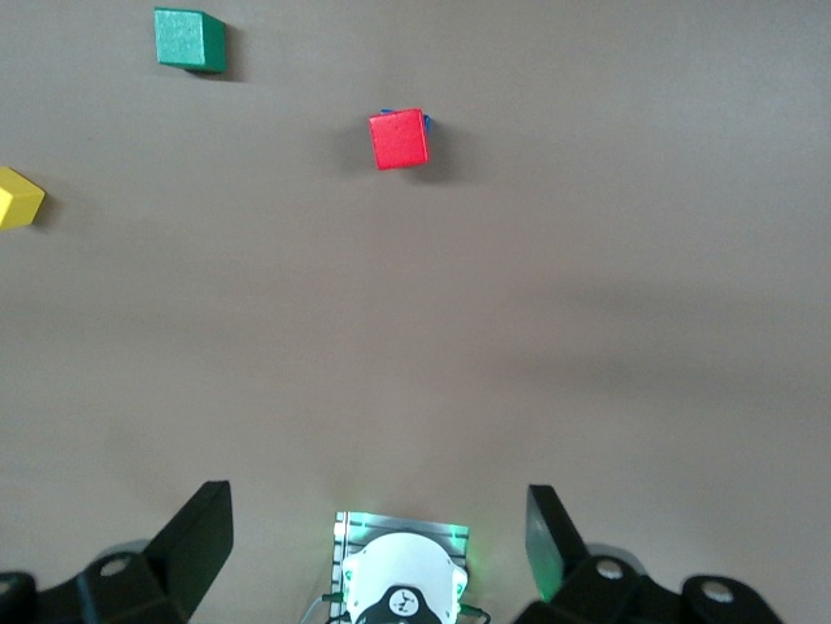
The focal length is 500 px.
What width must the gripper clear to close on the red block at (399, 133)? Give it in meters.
0.051m.

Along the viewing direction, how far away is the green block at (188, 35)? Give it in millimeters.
490mm.

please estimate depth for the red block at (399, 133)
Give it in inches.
18.6in.

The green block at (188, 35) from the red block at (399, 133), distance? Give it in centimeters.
23.3cm.

